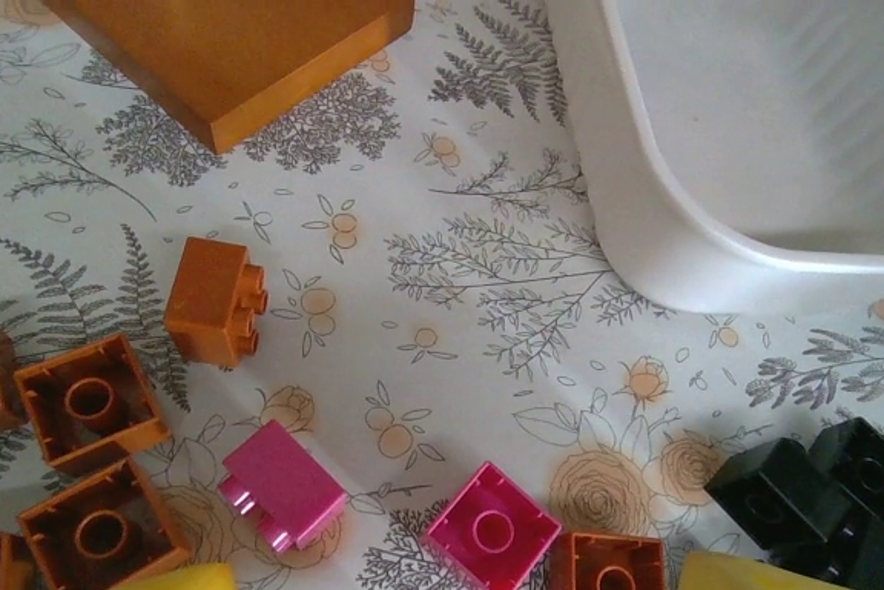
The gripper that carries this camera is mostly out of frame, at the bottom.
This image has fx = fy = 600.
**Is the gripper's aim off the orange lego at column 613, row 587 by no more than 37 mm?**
no

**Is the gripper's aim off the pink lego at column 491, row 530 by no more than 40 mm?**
no

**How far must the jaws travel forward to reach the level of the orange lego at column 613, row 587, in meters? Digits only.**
0.072

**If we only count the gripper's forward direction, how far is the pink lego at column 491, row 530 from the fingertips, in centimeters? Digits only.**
7.7

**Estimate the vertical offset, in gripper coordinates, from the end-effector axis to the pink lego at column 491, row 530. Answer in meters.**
down: 0.055

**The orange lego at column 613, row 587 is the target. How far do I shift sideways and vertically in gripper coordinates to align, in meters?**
right: 0.051 and down: 0.075

